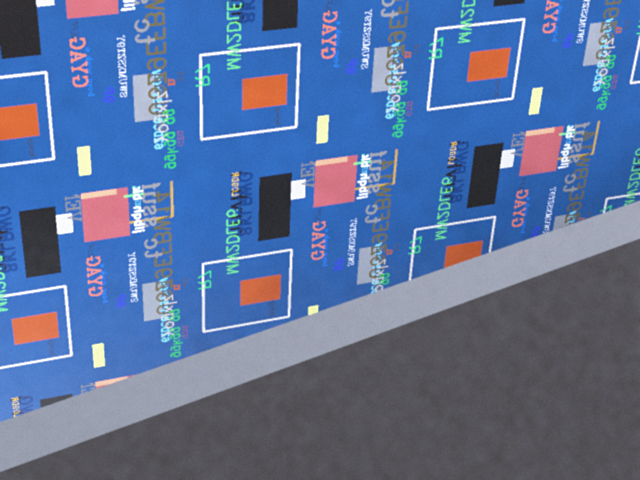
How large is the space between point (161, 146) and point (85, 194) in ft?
0.142

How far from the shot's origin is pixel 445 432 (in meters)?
0.471

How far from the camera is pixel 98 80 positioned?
566 millimetres

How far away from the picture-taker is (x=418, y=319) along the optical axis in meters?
0.427

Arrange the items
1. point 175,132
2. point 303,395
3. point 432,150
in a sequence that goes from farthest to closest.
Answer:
1. point 432,150
2. point 175,132
3. point 303,395

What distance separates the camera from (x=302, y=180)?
0.635m

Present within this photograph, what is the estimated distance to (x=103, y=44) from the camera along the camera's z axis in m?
0.557

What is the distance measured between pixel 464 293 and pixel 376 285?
0.252 meters

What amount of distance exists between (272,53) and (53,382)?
0.694 feet

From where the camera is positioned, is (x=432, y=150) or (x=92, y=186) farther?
(x=432, y=150)

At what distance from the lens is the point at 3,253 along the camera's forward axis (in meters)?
0.600

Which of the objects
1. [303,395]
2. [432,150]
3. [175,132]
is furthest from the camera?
[432,150]

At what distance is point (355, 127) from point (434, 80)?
0.046 metres

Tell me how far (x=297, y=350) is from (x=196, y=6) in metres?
0.213

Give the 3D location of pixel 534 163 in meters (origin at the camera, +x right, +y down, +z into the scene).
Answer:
(0.117, -0.042, 0.680)

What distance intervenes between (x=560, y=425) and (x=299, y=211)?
7.65 inches

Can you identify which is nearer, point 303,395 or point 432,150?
point 303,395

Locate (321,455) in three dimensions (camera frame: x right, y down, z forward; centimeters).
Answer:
(0.1, 7.6, 43.7)

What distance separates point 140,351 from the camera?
66.2cm

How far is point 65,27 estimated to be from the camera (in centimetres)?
54.6

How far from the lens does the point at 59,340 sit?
640mm

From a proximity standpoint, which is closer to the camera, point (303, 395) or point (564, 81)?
point (303, 395)

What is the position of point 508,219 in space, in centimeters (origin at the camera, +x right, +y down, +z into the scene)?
(10.5, -1.1, 69.6)
